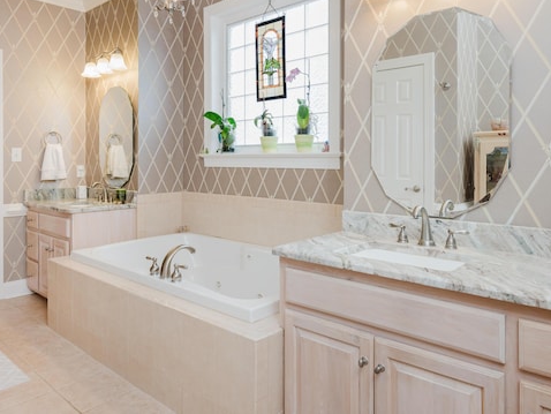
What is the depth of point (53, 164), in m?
3.949
